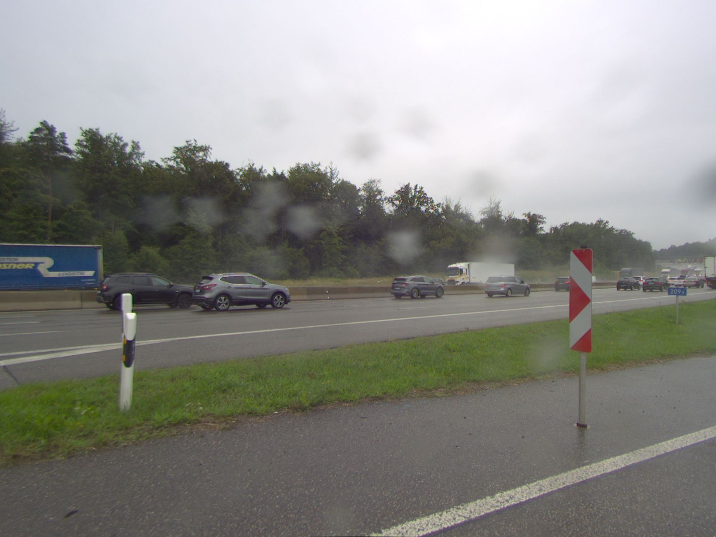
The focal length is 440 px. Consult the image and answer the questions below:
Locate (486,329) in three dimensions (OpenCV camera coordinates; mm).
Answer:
(2883, 1307, 9848)

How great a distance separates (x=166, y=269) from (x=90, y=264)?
37.5 metres

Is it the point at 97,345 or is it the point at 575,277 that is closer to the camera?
the point at 575,277

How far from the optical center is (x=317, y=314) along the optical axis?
45.4 feet

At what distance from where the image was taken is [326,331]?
908 cm

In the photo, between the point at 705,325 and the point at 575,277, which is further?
the point at 705,325

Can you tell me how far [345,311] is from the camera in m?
14.8

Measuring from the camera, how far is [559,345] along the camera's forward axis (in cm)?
447

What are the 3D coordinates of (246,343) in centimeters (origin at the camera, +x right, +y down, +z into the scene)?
(-192, 125, 761)

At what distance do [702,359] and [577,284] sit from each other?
5117 mm

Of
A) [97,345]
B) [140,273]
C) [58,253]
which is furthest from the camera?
[140,273]

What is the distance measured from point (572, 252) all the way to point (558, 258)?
14 cm

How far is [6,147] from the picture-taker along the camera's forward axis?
69.2m

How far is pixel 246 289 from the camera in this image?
758 inches

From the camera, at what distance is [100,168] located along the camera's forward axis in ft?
264

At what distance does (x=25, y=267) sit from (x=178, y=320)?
27.4 meters

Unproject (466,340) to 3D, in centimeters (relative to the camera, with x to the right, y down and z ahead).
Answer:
(212, 135, 854)

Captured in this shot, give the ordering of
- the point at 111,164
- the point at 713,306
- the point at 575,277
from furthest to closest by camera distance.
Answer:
the point at 111,164, the point at 713,306, the point at 575,277

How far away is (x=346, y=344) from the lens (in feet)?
24.9

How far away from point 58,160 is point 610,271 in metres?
94.1

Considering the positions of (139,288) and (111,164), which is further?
(111,164)

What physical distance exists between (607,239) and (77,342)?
8.69 metres

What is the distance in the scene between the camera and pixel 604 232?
14.0 ft
